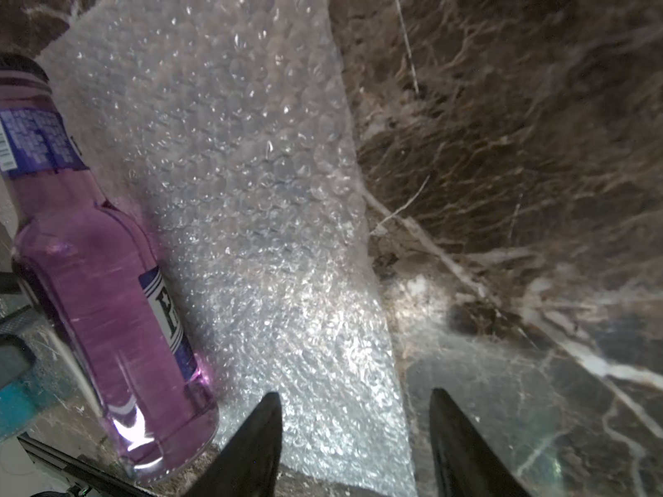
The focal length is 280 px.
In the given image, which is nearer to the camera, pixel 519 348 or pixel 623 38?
pixel 623 38

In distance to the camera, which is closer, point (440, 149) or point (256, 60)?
point (440, 149)

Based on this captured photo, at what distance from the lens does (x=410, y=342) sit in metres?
0.12

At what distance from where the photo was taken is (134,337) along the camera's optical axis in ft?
0.55

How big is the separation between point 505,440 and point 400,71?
14.6 centimetres

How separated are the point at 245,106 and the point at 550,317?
142mm

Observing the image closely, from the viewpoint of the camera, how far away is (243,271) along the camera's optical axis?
0.16 m

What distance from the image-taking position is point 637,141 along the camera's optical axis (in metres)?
0.07

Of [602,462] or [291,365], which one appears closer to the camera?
[602,462]

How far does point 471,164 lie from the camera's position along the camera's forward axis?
0.09 metres

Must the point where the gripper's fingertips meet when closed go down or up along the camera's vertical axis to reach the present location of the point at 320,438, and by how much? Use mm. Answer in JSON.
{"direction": "down", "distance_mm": 58}

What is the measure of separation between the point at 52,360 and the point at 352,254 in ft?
1.37

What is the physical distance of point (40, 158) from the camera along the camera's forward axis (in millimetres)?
144

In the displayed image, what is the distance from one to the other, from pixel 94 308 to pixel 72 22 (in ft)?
0.45

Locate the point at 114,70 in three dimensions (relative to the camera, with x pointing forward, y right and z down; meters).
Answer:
(0.152, -0.110, -0.085)

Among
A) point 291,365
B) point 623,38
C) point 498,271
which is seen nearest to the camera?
point 623,38

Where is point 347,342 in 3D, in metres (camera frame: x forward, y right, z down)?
(0.138, 0.009, 0.043)

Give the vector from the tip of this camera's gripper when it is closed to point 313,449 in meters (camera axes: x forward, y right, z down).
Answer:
(0.084, -0.019, 0.069)

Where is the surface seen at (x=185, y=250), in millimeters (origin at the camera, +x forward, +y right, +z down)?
(174, -86, 1)

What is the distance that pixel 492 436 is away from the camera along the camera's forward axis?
0.12 m

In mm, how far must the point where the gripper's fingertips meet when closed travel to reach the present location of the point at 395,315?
40

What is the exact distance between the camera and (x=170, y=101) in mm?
141

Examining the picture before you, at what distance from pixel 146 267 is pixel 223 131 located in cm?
9.0

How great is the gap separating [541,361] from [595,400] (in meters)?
0.02

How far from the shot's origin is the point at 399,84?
9.2cm

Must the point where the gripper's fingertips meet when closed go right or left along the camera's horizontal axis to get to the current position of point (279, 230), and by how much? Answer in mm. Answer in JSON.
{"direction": "left", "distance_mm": 32}

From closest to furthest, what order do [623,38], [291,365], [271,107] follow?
[623,38]
[271,107]
[291,365]
